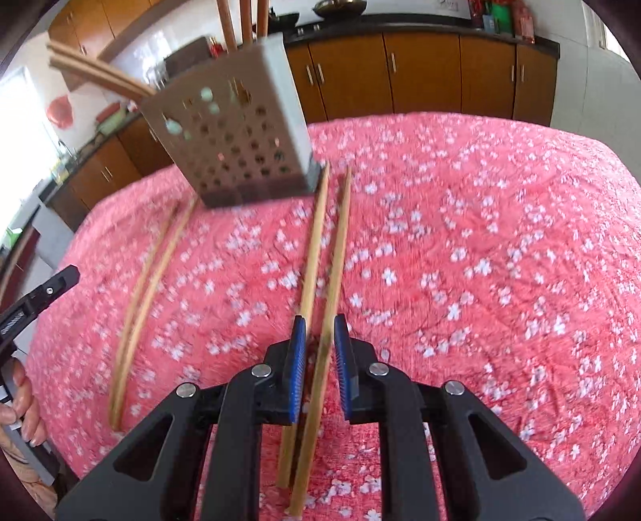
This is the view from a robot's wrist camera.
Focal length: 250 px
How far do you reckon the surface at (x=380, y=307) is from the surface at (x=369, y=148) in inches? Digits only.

7

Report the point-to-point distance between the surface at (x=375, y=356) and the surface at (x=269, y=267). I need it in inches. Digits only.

4

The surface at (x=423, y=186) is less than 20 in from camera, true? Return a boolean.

True

